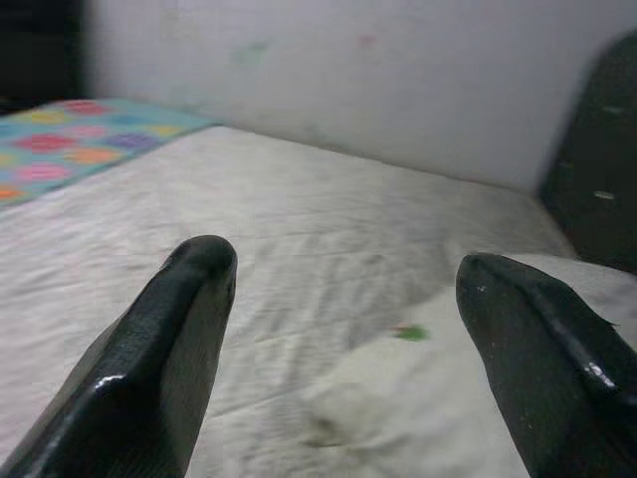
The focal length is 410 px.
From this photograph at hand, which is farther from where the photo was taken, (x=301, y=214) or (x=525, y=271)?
(x=301, y=214)

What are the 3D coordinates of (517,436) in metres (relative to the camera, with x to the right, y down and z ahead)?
(0.038, 0.038, 0.078)

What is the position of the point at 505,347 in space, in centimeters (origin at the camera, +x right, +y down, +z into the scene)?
(3.7, 2.2, 8.2)

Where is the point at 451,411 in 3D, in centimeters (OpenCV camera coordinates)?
(11.8, 15.8, 36.9)

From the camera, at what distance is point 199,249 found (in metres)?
0.089

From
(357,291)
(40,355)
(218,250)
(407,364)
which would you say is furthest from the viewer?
(357,291)

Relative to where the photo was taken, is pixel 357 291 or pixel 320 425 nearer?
pixel 320 425

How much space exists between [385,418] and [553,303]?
0.356m

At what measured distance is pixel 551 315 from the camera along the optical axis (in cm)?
6.8

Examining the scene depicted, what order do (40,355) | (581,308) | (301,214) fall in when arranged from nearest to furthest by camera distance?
(581,308), (40,355), (301,214)

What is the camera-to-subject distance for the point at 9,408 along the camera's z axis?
0.439 meters

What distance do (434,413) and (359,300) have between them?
0.344 meters

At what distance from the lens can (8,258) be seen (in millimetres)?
662

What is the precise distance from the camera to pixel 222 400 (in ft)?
1.599

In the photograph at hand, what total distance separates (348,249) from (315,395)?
1.438 feet

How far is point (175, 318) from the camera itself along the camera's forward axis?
66 mm

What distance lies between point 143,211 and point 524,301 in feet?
2.947

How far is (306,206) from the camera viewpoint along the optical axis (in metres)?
1.005

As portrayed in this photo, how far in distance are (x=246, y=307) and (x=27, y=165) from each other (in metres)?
0.735

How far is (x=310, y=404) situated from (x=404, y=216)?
644 millimetres

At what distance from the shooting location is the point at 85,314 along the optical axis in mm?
577

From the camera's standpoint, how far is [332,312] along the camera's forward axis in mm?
667

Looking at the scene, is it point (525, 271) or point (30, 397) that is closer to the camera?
point (525, 271)
